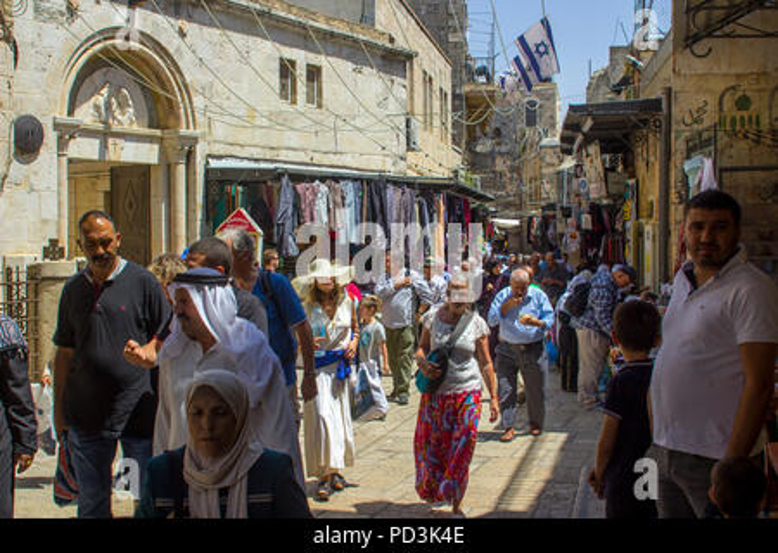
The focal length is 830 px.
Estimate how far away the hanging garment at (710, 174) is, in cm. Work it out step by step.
Edges: (705, 157), (710, 189)
Physical span ≈ 27.8 cm
Span in pixels = √((710 − 705)² + (189 − 157)²) = 32 px
Distance = focal length × physical span ÷ span in pixels = 830 × 27.8 ÷ 32 = 721.1 cm
